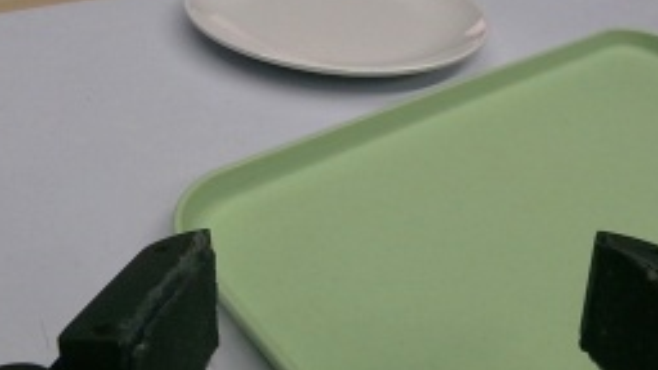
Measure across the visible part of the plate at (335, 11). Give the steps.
Real span: about 20.0 cm
Edge pixels: (183, 2), (483, 26)
Span in pixels = sqrt((483 - 183)^2 + (26 - 2)^2) = 301 px
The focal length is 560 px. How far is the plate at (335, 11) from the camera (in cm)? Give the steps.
Depth = focal length * real span / span in pixels = 560 * 20.0 / 301 = 37.2 cm
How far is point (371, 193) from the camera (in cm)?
25.6
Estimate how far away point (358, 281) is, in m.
0.22
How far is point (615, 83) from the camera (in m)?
0.37
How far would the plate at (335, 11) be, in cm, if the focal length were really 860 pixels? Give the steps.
Depth = focal length * real span / span in pixels = 860 * 20.0 / 301 = 57.1 cm
